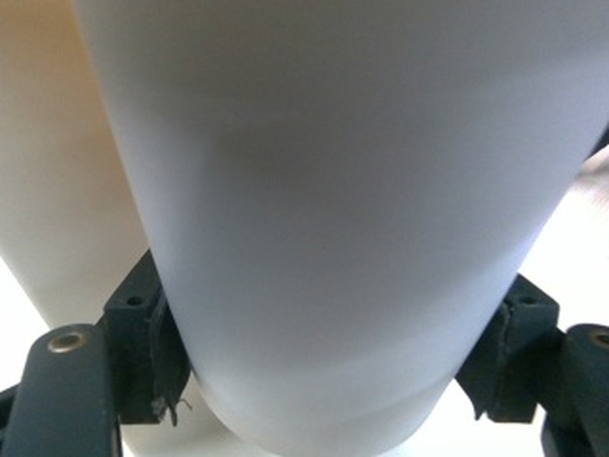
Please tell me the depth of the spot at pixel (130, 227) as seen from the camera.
120 mm
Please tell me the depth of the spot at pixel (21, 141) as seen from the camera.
98 mm
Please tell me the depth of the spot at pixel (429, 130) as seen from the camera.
39 mm
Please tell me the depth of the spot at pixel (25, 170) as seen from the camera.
102 mm
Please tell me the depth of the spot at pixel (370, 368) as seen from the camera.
64 mm
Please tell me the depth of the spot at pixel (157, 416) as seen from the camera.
73 mm
